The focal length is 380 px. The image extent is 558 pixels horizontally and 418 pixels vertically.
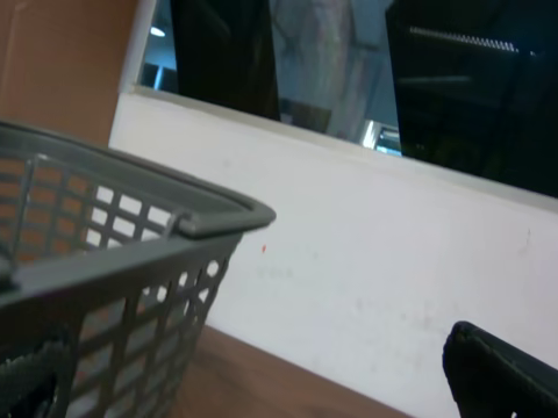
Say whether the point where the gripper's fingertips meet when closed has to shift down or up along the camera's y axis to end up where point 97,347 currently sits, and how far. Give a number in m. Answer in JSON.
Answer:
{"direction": "down", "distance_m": 0.026}

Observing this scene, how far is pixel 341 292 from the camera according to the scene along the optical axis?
60.2 cm

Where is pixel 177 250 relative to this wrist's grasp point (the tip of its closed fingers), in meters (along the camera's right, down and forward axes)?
(-0.039, -0.015, 0.069)

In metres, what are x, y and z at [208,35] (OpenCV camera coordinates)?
(-0.126, -0.309, 0.663)

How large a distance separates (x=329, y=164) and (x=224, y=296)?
11.29 inches

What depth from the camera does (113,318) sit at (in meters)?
0.165

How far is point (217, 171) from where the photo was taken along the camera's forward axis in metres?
0.643

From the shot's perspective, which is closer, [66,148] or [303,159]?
[66,148]

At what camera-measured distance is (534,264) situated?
537mm

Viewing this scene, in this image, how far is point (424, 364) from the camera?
1.892 ft

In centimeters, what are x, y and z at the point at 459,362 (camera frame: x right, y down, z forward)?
(4.3, 3.7, 9.2)

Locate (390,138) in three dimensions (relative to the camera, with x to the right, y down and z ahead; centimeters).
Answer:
(17.3, -11.0, 60.0)

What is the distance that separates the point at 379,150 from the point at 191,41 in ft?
1.266

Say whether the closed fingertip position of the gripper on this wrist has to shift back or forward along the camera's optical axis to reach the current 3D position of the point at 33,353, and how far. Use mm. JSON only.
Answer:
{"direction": "back", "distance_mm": 19}

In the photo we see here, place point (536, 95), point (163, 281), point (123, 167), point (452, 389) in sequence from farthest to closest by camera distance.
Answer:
1. point (536, 95)
2. point (123, 167)
3. point (163, 281)
4. point (452, 389)

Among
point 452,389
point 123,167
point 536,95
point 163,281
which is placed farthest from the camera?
point 536,95

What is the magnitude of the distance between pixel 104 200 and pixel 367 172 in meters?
0.379

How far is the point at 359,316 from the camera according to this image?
1.959 feet

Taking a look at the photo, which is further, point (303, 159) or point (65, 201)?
point (303, 159)

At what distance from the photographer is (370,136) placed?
60.7 cm

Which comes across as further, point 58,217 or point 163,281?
point 58,217

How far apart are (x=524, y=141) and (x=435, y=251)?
0.661 feet

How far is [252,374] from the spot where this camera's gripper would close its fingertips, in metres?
0.512

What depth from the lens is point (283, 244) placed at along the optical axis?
622mm

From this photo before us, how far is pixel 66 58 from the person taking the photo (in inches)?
21.35

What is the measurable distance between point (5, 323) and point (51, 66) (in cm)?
55.1

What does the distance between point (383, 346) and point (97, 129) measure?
1.955 ft
